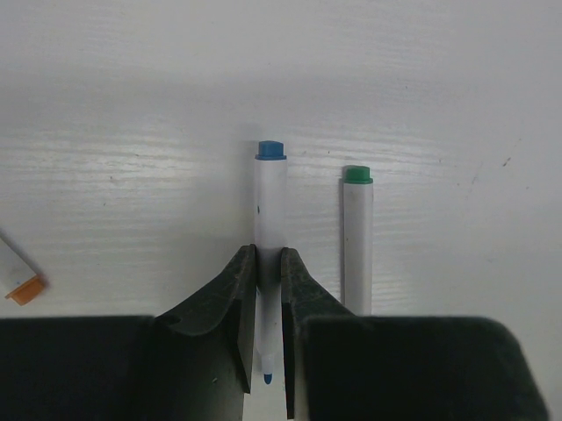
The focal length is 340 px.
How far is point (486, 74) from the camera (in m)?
0.15
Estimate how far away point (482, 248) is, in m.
0.17
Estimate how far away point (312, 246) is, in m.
0.15
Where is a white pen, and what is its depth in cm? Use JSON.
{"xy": [270, 175], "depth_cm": 13.3}
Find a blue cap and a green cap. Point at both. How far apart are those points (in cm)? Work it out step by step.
Blue cap: pixel (270, 148), depth ≈ 13.1 cm
Green cap: pixel (356, 174), depth ≈ 14.8 cm
Difference in the image plane ≈ 3.7 cm
Depth difference = 14.8 - 13.1 = 1.7 cm
Straight-line distance = √(difference in the image plane² + depth difference²) = √(3.7² + 1.7²) = 4.1 cm
